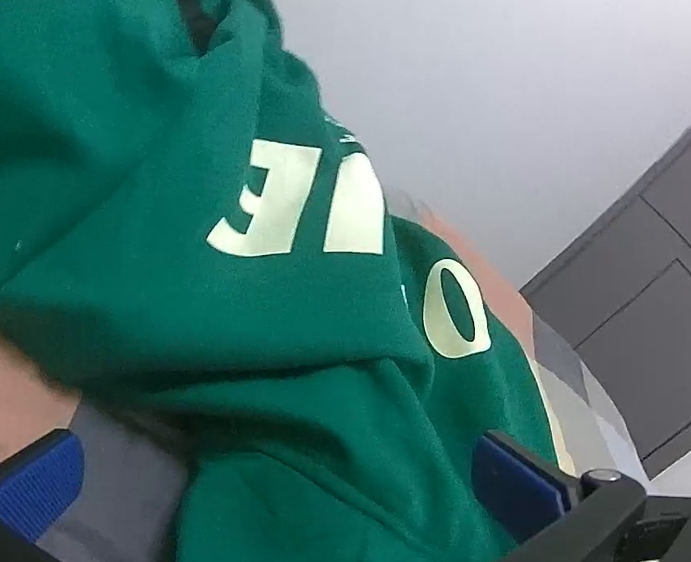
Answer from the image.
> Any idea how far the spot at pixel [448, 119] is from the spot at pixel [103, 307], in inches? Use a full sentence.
The distance from the spot at pixel [448, 119] to the spot at pixel [103, 307] is 65.2 in.
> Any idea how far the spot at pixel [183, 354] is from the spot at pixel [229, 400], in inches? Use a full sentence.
The distance from the spot at pixel [183, 354] to the spot at pixel [229, 400] is 1.3 in.
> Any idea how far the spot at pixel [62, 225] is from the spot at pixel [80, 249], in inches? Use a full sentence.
The distance from the spot at pixel [62, 225] to the spot at pixel [80, 249] is 0.6 in.
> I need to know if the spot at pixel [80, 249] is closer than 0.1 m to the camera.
no
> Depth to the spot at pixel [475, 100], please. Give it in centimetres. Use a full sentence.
Looking through the camera, the spot at pixel [475, 100] is about 175.2 cm away.
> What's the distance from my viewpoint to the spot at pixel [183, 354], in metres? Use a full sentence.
The camera sees the spot at pixel [183, 354] at a depth of 0.275 m.
